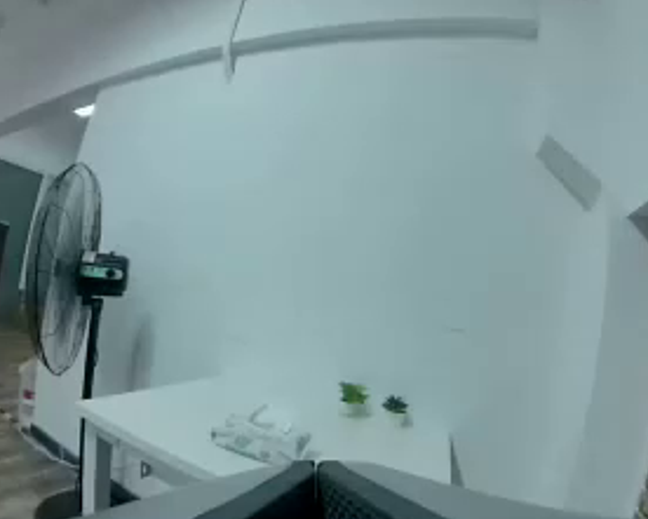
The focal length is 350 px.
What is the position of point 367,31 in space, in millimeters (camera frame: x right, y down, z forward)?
(169, -872, 1245)

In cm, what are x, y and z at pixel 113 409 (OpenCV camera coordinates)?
(-45.8, 32.2, 65.8)

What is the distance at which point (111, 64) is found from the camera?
68.88 inches

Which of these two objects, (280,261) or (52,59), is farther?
(52,59)

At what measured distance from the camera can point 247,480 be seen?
0.293 feet

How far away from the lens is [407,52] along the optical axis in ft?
3.925

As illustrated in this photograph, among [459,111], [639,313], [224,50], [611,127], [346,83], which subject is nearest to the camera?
[639,313]

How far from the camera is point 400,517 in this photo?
0.069m

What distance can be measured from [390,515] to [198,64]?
73.96 inches

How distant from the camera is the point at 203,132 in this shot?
143.6cm

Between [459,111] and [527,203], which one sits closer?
[527,203]

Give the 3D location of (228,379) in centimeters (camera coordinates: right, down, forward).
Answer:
(-32.0, 40.2, 112.5)

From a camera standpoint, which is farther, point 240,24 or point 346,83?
point 240,24

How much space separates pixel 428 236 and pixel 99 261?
1096 mm

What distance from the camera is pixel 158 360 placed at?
1.298 metres

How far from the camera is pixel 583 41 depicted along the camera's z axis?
876mm

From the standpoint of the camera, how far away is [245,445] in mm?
600

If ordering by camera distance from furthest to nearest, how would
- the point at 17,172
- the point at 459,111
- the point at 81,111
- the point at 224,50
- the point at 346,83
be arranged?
the point at 17,172, the point at 81,111, the point at 224,50, the point at 346,83, the point at 459,111

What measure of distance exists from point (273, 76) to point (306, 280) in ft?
2.823

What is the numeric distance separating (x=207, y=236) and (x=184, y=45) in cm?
100.2

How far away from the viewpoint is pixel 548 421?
83.9cm

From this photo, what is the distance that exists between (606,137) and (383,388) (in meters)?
0.949

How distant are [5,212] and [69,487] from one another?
9.893ft
